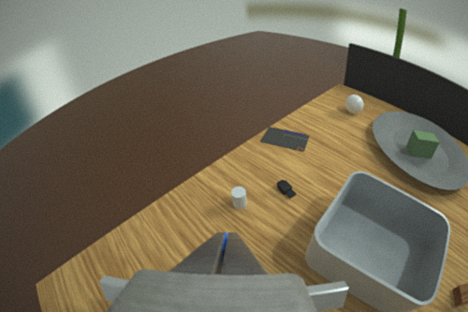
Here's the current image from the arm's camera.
Question: Could you tell me the side and height adjustment to line the gripper up with the block at pixel (422, 144)? Answer in a sentence.
Answer: For a straight-on approach to the block at pixel (422, 144), shift the end effector 35.5 centimetres to the right and 6.4 centimetres up.

Question: What is the current distance between the fingertips and the card? Answer in a sentence.
Answer: The card is located 31.0 centimetres from the end effector's fingertips.

Question: Across and up/down, how far is the plate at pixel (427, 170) from where the TCP is pointing? Answer in a sentence.
Answer: Pointing the fingers straight at the plate calls for a shift of 36.3 centimetres to the right and 1.7 centimetres up.

